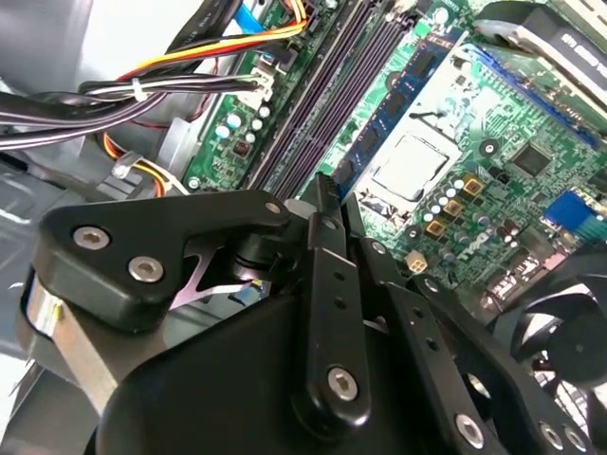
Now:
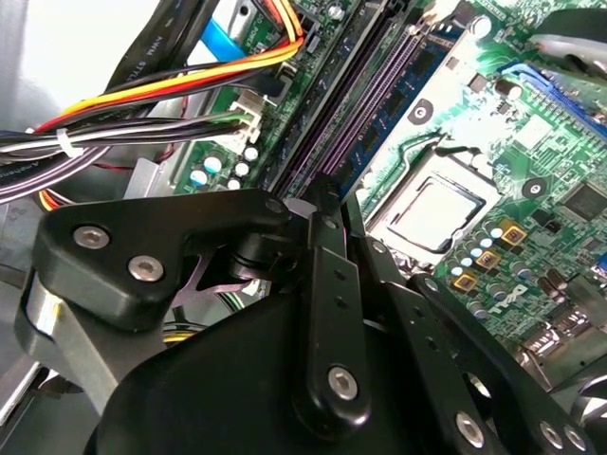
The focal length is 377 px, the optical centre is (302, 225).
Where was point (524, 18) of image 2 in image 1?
[471, 9]
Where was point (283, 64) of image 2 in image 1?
[291, 41]
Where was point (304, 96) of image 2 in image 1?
[306, 68]
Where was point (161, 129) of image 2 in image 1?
[203, 82]
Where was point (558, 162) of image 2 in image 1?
[506, 126]
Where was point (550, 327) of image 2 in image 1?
[509, 273]
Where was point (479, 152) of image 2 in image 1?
[443, 115]
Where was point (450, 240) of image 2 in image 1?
[422, 190]
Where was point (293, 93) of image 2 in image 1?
[298, 66]
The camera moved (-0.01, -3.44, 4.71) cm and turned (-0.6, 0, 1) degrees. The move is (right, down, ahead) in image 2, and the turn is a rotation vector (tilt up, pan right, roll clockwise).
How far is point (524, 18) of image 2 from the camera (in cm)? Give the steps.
In image 1: (471, 9)
Lens distortion: small
With the camera's turn undone = (471, 9) rotated by (0.6, 0, -1) degrees = (468, 1)
Disparity in x = 468 - 524 = -56 px
Pixels from centre = 468 - 302 = 166 px
Depth = (focal length × move right - pixels from centre × move ahead) / disparity = (377 × (-0.01) - 166 × 4.71) / (-56) = (-3.77 - 781.86) / (-56) = -785.63 / (-56) = 14.0 cm
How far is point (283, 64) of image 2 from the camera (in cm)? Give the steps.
In image 1: (291, 41)
Lens distortion: small
With the camera's turn undone = (291, 41) rotated by (0.6, 0, -1) degrees = (288, 36)
Disparity in y = 36 - 64 = -28 px
Pixels from centre = 36 - 225 = -189 px
Depth = (focal length × move down - pixels from centre × move ahead) / disparity = (377 × (-3.44) - (-189) × 4.71) / (-28) = (-1296.88 - (-890.19)) / (-28) = -406.69 / (-28) = 14.5 cm
